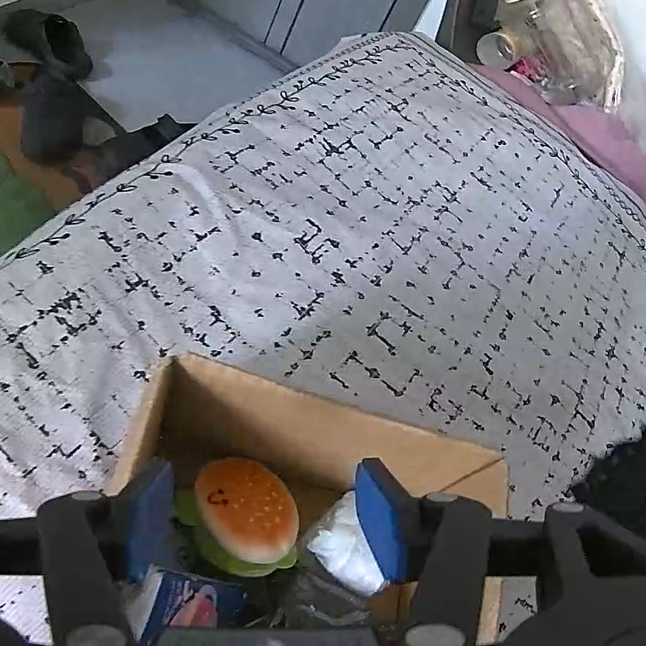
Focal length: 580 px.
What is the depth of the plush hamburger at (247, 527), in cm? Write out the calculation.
Real span ≈ 5.8 cm
Edge pixels: (208, 463), (274, 570)
Span in the image = √((274 - 208)² + (570 - 463)²) = 126 px
Depth = focal length × real span / span in the image = 580 × 5.8 / 126 = 26.7 cm
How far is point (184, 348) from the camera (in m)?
0.337
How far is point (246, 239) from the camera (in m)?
0.386
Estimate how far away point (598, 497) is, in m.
0.139
